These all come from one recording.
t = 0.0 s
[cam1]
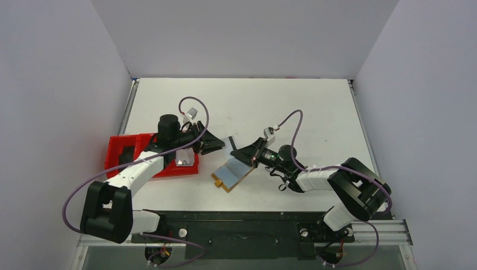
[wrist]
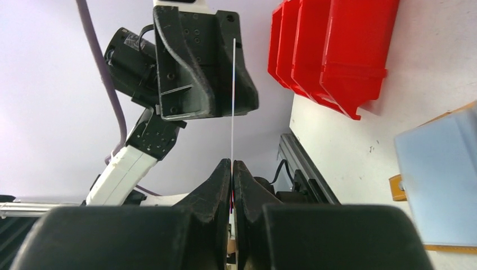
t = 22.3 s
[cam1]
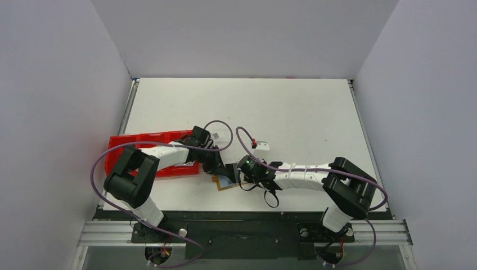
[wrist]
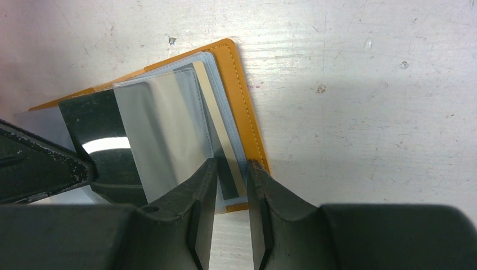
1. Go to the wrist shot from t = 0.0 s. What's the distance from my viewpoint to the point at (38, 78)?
The depth is 0.621 metres.
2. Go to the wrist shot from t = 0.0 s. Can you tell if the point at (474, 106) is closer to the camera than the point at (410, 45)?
Yes.
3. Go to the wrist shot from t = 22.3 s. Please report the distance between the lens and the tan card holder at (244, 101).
Roughly 0.145 metres.
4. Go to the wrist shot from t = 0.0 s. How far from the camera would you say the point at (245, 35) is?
0.624 metres from the camera.
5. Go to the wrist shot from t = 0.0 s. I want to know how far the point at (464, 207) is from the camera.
Estimated at 0.169 metres.
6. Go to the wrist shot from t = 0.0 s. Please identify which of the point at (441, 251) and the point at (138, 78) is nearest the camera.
That's the point at (441, 251).
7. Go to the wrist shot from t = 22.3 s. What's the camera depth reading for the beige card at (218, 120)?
0.147 metres, roughly.
